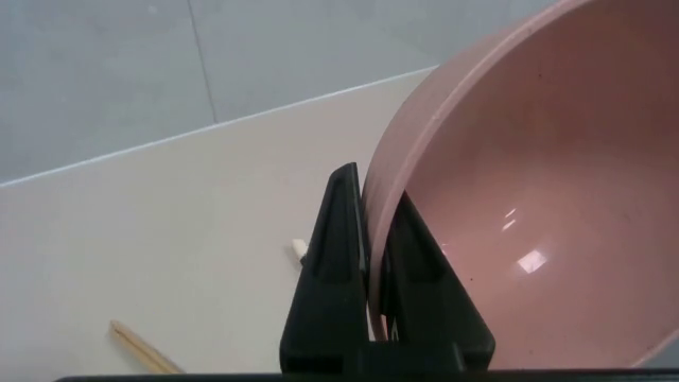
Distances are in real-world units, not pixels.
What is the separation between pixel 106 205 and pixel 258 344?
30.3 centimetres

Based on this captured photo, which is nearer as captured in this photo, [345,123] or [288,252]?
[288,252]

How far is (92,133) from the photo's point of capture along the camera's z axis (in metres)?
0.52

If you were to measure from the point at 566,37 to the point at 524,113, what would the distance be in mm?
31

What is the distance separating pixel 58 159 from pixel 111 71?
158 millimetres

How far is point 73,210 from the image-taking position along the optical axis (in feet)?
1.52

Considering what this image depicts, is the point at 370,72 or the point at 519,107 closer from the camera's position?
the point at 519,107

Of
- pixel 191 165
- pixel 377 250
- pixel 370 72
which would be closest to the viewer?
pixel 377 250

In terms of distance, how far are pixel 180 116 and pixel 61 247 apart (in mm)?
270

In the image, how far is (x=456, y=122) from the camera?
125 millimetres

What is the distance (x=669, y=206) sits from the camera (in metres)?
0.14

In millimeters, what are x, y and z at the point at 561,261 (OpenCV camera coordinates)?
(99, 29, 151)

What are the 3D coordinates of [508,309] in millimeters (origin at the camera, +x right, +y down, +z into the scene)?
(73, 48, 147)

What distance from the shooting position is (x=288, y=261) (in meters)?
0.42

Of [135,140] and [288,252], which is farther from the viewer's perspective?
[135,140]

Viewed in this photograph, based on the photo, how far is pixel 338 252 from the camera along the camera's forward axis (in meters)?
0.08

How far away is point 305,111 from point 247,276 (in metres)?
0.40

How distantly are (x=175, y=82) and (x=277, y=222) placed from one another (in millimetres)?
289

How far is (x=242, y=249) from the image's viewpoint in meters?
0.43

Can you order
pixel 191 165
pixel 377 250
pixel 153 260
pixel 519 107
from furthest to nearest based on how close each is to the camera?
pixel 191 165, pixel 153 260, pixel 519 107, pixel 377 250

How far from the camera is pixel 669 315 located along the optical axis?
130 mm

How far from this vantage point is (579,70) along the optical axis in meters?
0.12

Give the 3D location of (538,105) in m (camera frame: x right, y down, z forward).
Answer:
(0.077, -0.034, 0.131)
